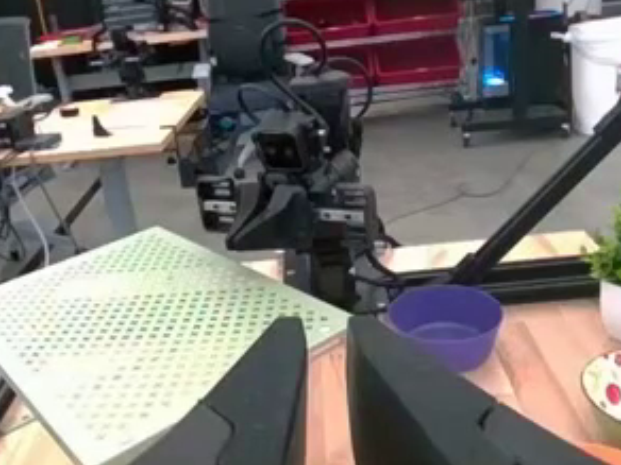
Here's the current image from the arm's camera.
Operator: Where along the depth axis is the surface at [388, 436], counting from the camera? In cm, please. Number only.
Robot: 8.1
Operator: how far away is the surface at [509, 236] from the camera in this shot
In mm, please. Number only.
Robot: 793
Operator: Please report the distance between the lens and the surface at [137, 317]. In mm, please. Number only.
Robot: 567
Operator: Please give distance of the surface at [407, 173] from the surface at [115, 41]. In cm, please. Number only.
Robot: 187.7
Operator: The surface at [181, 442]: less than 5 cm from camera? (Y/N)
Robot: N
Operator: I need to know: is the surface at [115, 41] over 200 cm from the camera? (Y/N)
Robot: Y
